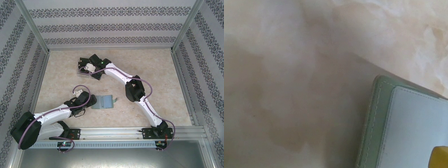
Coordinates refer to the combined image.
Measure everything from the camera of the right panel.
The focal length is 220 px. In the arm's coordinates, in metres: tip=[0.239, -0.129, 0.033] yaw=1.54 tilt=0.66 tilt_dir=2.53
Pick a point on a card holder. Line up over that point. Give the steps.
Card holder: at (411, 141)
Spot straight below the gripper: (301, 144)
Gap right in the picture ~ 0.061 m
Gap up in the picture ~ -0.001 m
Picture right, in the arm's axes = (cos(yaw), sin(yaw)) = (cos(1.54), sin(1.54)) = (0.031, 1.000)
Picture up, in the arm's axes = (-sin(yaw), cos(yaw)) = (-1.000, 0.031)
Move = gap right * picture right + gap up * picture up = 0.061 * (0.031, 1.000) + (-0.001) * (-1.000, 0.031) = (0.003, 0.061) m
New position = tip + move = (0.239, -0.129) + (0.003, 0.061) = (0.242, -0.068) m
Length of the move = sqrt(0.003**2 + 0.061**2) = 0.061 m
Lined up before the move (within 0.02 m)? 0.061 >= 0.02, so no
